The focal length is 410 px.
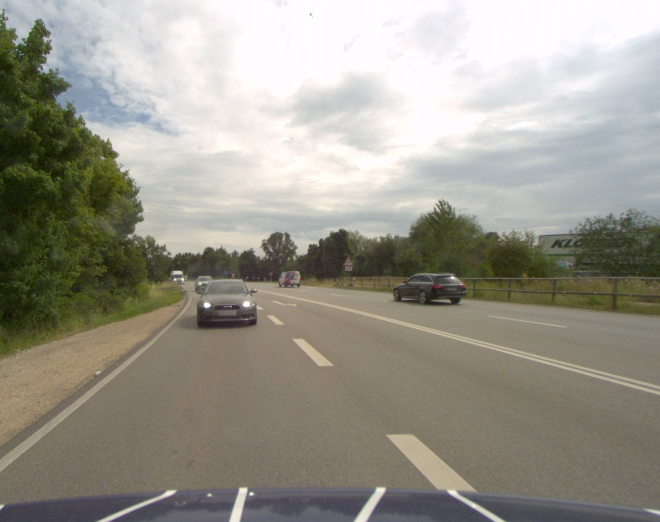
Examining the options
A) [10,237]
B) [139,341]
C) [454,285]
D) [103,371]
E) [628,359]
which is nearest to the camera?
[103,371]

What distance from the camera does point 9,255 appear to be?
997cm

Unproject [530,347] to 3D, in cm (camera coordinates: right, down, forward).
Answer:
(409, 187, 967)

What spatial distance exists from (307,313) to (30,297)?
10.2 m

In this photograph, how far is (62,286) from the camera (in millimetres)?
11967

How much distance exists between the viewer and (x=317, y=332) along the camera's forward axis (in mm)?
11695

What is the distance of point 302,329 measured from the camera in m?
12.2

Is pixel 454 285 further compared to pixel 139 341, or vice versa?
pixel 454 285

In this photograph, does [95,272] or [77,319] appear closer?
[77,319]

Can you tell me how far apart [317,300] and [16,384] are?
19.7 meters

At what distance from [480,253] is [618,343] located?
34291 millimetres

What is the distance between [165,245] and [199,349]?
158ft

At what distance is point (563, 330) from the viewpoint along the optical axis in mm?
12193

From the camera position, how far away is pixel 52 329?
1212 cm

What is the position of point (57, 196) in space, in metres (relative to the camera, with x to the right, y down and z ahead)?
(-7.48, -1.80, 10.00)

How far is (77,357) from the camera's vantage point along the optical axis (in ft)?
27.7

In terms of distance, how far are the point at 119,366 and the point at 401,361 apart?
540cm

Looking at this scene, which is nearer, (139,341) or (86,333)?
(139,341)

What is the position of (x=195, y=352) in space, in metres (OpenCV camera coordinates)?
(-3.00, 2.03, 8.51)

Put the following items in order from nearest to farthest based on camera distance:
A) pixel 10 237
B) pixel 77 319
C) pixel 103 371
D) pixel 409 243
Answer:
pixel 103 371 < pixel 10 237 < pixel 77 319 < pixel 409 243

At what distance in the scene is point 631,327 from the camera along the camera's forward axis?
12.8 meters

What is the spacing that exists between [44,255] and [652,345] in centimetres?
1568

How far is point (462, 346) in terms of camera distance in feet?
31.5
